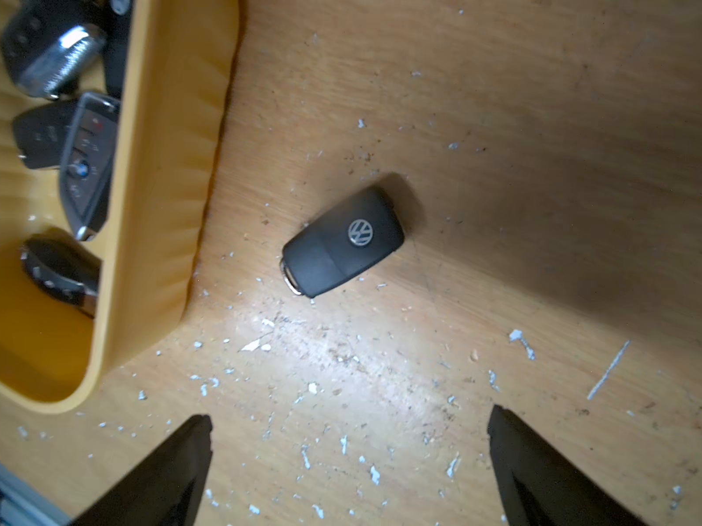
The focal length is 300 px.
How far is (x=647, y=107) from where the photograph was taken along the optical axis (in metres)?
0.12

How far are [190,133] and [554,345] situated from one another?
0.652ft

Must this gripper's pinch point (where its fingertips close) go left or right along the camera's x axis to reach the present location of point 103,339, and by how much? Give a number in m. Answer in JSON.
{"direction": "left", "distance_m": 0.107}

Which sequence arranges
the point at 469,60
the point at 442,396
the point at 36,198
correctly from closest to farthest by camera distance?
the point at 469,60 → the point at 442,396 → the point at 36,198

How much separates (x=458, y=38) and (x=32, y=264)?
285mm

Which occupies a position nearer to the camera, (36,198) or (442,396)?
(442,396)

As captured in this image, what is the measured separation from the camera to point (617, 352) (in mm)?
139

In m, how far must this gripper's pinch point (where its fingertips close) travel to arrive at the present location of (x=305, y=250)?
0.08

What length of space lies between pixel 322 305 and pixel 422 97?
11.3cm

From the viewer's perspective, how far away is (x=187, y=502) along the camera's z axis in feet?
0.26

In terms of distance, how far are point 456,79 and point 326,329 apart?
0.447ft

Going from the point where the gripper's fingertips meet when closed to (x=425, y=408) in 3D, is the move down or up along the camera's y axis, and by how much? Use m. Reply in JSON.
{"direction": "down", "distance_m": 0.026}

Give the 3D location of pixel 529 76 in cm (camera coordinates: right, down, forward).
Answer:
(7.8, -7.7, 13.1)

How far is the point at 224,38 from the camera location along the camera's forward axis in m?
0.14

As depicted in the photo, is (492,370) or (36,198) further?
(36,198)

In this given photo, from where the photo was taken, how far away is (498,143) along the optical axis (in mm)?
137

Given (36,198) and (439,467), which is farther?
(36,198)

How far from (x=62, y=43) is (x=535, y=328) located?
277 mm

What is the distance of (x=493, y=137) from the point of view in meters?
0.14

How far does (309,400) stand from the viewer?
0.18 metres

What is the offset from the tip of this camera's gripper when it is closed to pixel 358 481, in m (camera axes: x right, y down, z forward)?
(0.006, 0.075, 0.087)

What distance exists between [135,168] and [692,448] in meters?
0.27

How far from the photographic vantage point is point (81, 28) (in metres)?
0.15

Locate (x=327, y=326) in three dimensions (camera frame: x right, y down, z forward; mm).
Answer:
(-14, 35, 172)

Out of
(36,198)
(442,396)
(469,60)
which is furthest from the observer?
(36,198)

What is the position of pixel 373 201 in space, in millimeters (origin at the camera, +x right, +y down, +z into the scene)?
(10, -27, 139)

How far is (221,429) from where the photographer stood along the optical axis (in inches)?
7.96
